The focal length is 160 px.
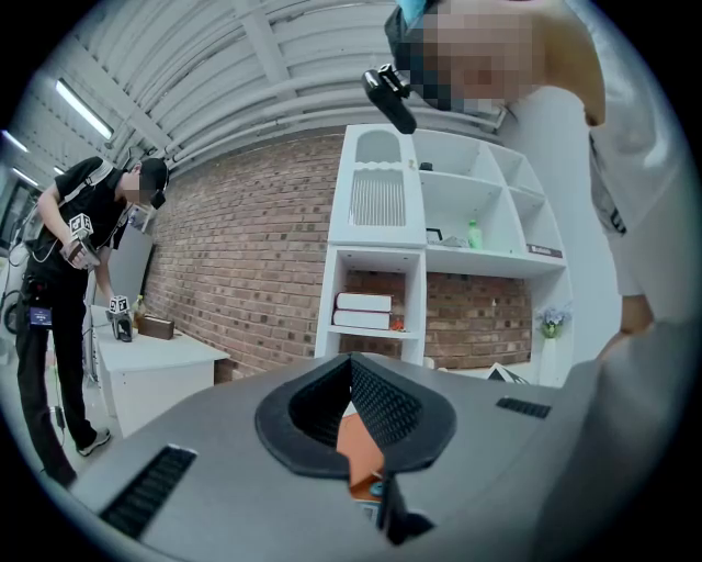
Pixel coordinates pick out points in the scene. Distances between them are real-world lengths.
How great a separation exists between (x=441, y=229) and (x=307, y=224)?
0.708m

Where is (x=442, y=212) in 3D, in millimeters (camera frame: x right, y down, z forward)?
(476, -310, 739)

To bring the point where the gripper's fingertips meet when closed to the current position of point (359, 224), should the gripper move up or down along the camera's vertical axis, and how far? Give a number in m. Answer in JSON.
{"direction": "up", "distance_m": 0.211}

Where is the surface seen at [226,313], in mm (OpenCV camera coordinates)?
(-722, 236, 843)

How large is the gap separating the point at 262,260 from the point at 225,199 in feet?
2.465

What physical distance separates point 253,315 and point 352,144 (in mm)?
972

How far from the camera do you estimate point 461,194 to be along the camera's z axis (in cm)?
60.5

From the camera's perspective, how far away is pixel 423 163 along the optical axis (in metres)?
0.556

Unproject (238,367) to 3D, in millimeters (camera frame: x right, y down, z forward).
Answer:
(-610, 522, 753)

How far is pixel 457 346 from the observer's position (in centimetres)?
64.7

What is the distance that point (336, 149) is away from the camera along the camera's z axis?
3.445ft

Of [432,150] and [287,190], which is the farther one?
[287,190]

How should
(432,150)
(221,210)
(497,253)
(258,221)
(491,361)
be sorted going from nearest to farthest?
(497,253)
(491,361)
(432,150)
(258,221)
(221,210)

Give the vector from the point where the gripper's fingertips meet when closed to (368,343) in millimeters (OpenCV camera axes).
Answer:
(83, 259, 601)

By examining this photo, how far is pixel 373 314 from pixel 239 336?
0.785 metres

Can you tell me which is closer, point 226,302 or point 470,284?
point 470,284

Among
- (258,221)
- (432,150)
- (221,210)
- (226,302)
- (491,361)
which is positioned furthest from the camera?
(221,210)

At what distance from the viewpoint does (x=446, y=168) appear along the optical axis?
2.511 ft

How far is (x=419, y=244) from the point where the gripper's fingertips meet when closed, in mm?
426

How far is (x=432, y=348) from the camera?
0.663m

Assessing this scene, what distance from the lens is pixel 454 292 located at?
70.9cm

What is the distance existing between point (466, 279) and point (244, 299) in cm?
119.2

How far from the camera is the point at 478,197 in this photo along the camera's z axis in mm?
588

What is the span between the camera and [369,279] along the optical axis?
0.782 meters

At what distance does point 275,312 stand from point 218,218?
2.970 ft

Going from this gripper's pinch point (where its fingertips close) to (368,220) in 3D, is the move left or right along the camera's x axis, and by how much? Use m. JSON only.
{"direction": "right", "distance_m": 0.056}
